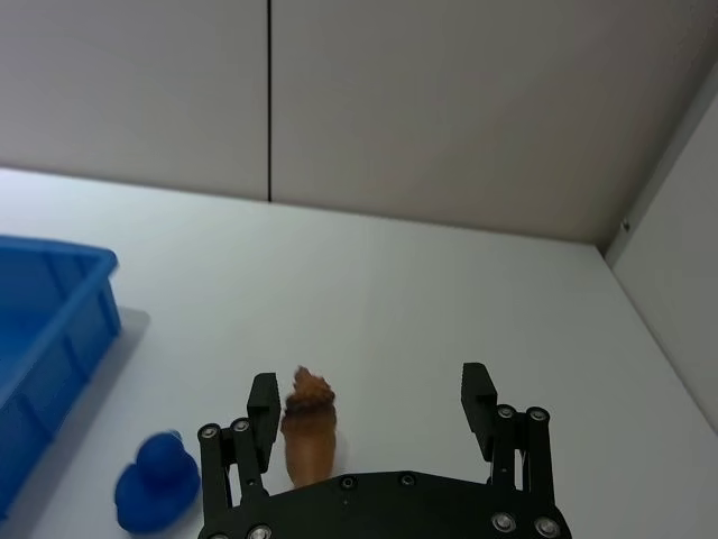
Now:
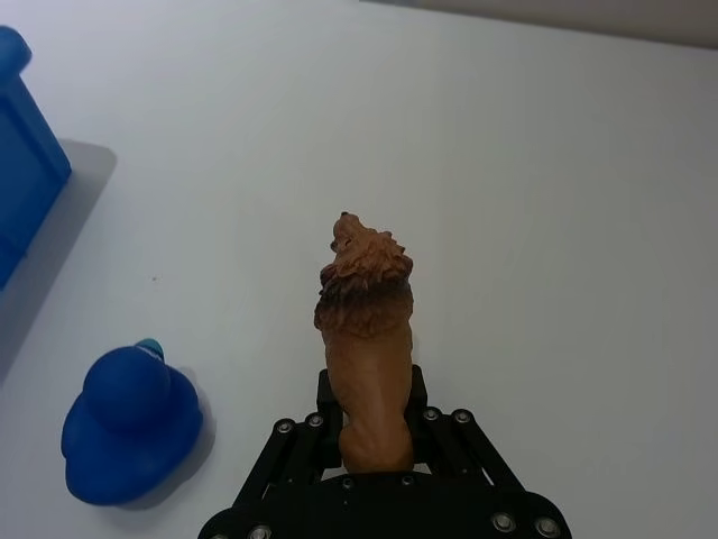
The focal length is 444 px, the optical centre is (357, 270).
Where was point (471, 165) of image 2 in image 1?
[388, 323]
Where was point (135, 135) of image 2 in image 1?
[164, 302]
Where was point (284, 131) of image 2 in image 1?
[264, 300]
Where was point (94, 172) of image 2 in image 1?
[136, 327]
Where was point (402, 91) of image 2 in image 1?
[345, 272]
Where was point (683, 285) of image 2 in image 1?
[525, 403]
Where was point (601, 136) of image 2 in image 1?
[479, 302]
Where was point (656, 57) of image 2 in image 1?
[522, 248]
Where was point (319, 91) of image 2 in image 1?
[289, 273]
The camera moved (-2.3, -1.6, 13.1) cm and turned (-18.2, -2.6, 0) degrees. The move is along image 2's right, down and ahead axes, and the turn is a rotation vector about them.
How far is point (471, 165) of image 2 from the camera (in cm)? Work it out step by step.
Same point in image 1: (388, 323)
Lens distortion: small
Corrected for the turn = (388, 323) rotated by (18.2, 2.6, 0) degrees = (409, 180)
Disparity in x = 409 − 471 = -62 px
Pixels from centre = 409 − 357 = 52 px
Depth = (focal length × move right − pixels from centre × move ahead) / disparity = (444 × (-2.3) − 52 × 13.1) / (-62) = (-1021.2 − 681.2) / (-62) = -1702.4 / (-62) = 27.5 cm
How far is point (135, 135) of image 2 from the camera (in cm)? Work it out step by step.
Same point in image 1: (164, 302)
Lens distortion: small
Corrected for the turn = (164, 302) rotated by (18.2, 2.6, 0) degrees = (183, 159)
Disparity in x = 183 − 135 = 48 px
Pixels from centre = 183 − 357 = -174 px
Depth = (focal length × move right − pixels from centre × move ahead) / disparity = (444 × (-2.3) − (-174) × 13.1) / 48 = (-1021.2 − (-2279.4)) / 48 = 1258.2 / 48 = 26.2 cm
